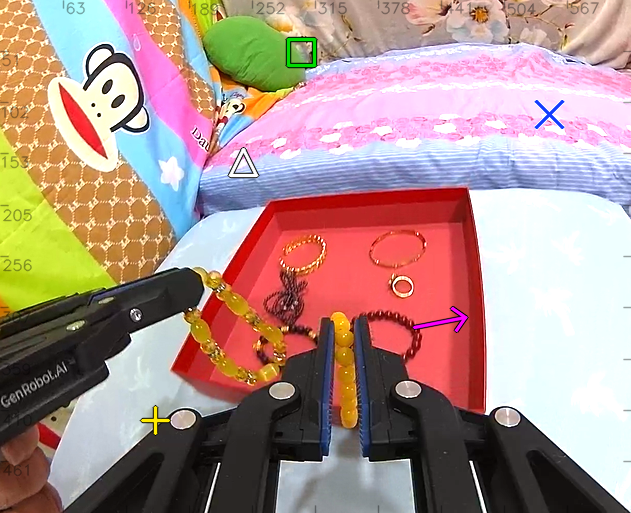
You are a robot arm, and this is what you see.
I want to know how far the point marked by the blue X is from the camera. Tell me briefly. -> Roughly 418 mm.
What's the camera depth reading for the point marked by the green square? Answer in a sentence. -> It's roughly 990 mm from the lens.
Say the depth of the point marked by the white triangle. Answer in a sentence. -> It's roughly 559 mm from the lens.
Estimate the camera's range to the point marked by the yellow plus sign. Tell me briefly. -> Roughly 259 mm.
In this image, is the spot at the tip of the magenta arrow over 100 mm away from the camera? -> Yes
